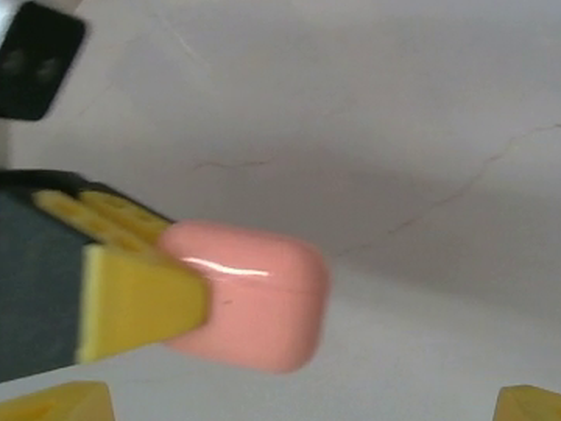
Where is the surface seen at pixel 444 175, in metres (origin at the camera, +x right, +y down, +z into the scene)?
(0.093, -0.020, 0.344)

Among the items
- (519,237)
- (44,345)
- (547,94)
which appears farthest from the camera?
(547,94)

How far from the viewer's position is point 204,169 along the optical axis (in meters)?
0.461

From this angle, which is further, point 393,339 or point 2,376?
point 393,339

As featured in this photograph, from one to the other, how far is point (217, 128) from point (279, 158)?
80 mm

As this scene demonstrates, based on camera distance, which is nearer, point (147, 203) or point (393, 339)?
point (393, 339)

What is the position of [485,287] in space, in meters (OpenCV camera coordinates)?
(0.099, 0.037, 0.296)

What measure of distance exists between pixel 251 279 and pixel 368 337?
0.144m

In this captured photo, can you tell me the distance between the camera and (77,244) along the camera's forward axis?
17.9 cm

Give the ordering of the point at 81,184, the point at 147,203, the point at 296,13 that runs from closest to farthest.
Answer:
1. the point at 81,184
2. the point at 147,203
3. the point at 296,13

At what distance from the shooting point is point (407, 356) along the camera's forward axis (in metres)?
0.297

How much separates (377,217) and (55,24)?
0.694 ft

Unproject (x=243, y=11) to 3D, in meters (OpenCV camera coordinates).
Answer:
(-0.034, -0.184, 0.563)

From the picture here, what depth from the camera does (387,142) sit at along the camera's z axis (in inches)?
14.95

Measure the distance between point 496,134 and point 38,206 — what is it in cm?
25.3

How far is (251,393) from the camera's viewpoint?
0.332 m

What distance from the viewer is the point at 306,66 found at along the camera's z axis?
0.467m

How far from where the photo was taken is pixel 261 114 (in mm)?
462

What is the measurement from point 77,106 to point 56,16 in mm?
457

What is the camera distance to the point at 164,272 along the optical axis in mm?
183

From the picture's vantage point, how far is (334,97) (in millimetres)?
430

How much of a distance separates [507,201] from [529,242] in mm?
28

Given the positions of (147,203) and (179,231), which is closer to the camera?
(179,231)
